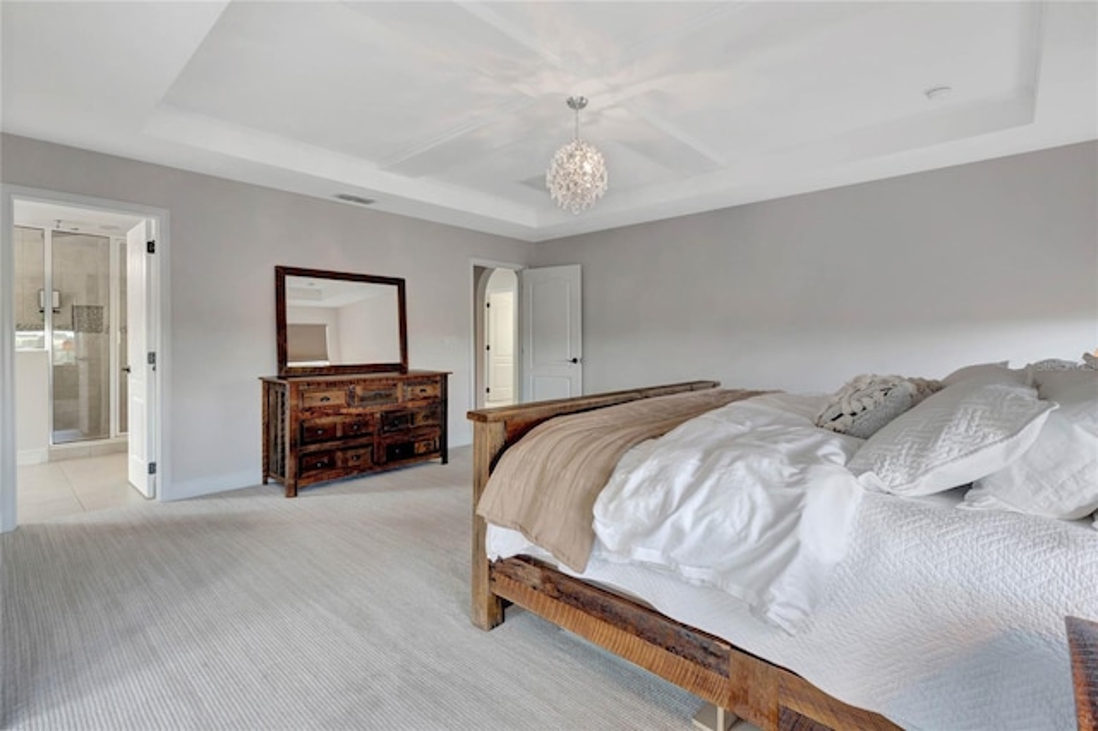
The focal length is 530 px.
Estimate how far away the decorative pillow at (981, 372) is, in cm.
216.0
